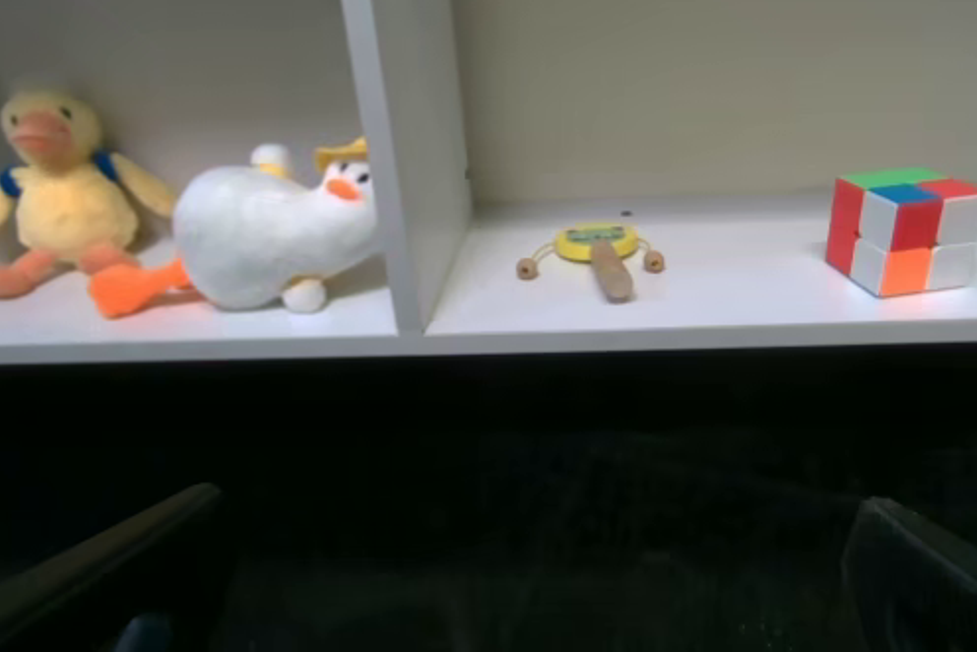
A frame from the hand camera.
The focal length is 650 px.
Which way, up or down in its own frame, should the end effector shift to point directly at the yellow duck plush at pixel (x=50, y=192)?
down
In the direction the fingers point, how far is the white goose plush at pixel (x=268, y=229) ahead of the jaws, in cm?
22.9
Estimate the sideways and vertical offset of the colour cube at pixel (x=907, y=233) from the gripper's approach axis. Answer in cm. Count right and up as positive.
(17.0, -4.1)
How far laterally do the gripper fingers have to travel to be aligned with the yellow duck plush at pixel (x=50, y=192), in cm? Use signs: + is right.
-31.1
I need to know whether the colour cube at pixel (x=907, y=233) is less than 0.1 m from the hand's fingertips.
No
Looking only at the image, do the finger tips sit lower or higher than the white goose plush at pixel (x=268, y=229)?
Lower
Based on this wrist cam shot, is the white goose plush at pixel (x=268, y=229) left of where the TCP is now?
Yes
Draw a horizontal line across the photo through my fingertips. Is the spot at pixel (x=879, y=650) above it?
No
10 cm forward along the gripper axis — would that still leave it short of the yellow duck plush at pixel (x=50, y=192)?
Yes
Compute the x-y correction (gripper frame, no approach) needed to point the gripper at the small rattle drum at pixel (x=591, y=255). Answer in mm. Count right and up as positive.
(24, -77)
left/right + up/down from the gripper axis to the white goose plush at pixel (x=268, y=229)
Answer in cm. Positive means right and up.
(-14.2, -4.8)
